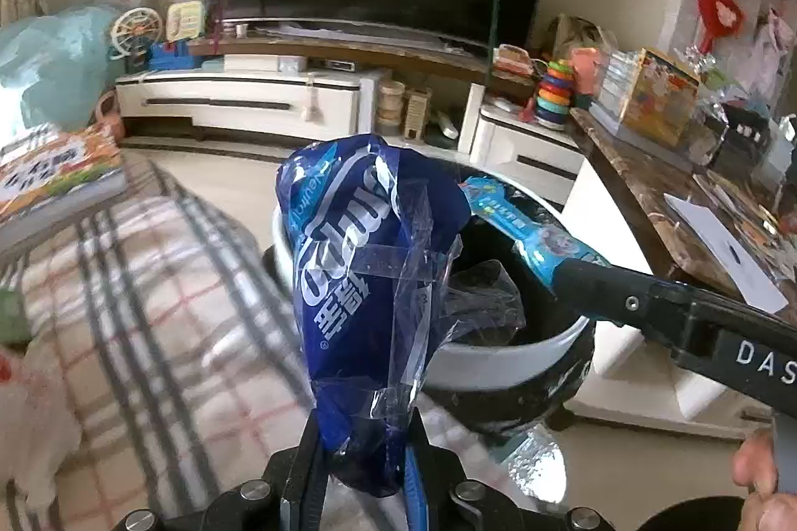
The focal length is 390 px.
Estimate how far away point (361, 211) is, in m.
0.087
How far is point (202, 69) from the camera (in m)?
1.212
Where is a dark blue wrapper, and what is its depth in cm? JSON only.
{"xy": [376, 216], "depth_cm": 8.6}
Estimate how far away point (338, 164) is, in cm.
8.7
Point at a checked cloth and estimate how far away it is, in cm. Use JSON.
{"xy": [172, 335], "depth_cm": 17.9}
